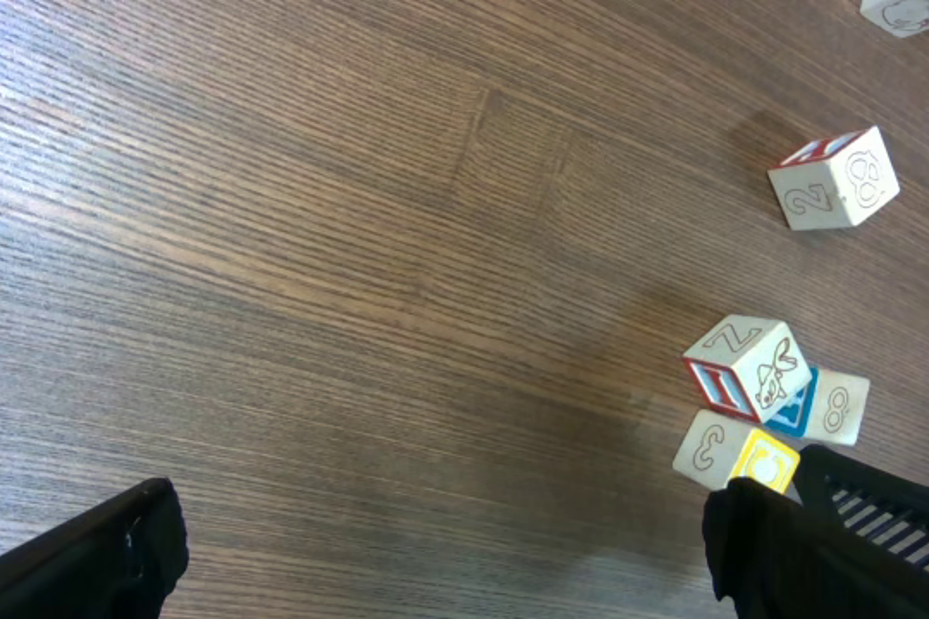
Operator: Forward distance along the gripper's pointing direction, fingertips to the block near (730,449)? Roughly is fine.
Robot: About 10 cm
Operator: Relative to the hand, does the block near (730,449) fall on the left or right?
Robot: Right
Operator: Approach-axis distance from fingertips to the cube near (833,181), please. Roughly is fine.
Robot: About 15 cm
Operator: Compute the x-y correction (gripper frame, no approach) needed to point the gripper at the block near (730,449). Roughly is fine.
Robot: 11 cm right and 7 cm down
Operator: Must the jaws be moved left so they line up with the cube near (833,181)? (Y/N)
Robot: N
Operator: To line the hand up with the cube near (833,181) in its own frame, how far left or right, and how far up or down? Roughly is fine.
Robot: 15 cm right and 2 cm up
